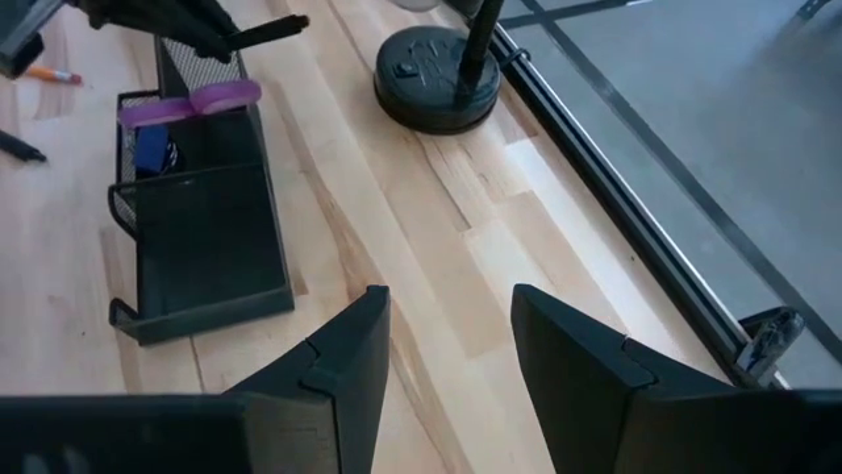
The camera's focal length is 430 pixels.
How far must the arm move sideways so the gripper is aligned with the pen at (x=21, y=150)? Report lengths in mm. Probably 333mm to the left.
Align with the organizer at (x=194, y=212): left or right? Left, that's it.
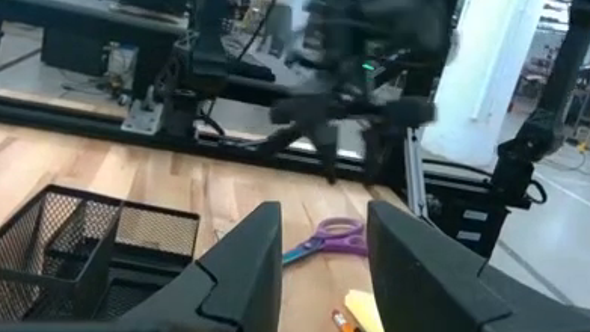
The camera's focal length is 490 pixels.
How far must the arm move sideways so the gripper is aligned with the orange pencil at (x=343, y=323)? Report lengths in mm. Probably 34mm to the right.
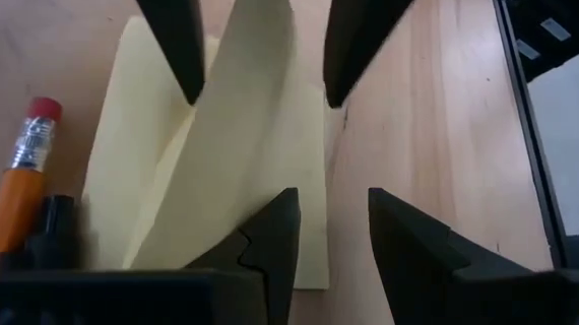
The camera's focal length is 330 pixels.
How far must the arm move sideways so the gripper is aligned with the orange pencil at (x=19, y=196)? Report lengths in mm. Probably 81mm to the left.
